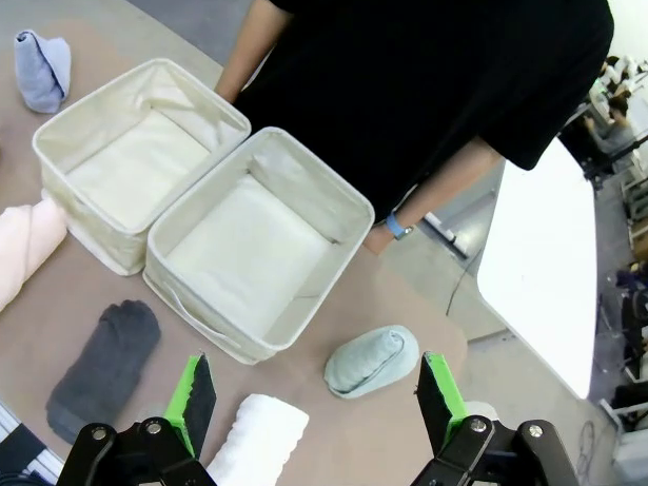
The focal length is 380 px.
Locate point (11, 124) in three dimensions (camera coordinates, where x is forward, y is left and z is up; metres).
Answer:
(0.493, 0.556, 0.214)

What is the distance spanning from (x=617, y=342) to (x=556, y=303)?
10.079ft

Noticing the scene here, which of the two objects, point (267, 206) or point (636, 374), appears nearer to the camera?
point (267, 206)

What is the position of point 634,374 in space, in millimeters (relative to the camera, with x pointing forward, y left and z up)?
(2764, -3141, -1304)

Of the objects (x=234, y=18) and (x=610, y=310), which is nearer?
(x=234, y=18)

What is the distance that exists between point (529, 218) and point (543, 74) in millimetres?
763

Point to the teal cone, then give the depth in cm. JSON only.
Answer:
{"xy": [371, 361], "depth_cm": 46.4}

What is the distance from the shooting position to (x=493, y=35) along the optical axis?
40.8 cm

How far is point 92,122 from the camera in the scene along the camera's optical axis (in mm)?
492

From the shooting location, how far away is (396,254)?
198.2cm

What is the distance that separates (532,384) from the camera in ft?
7.056

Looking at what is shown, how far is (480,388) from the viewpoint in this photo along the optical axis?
6.344 feet

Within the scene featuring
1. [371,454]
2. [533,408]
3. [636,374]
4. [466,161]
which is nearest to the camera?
[371,454]

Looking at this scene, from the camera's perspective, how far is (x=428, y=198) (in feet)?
2.281

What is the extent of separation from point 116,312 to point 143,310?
0.037m

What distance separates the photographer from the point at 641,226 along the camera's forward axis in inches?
144.10

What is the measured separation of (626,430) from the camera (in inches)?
97.20

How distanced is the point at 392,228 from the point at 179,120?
0.453 metres
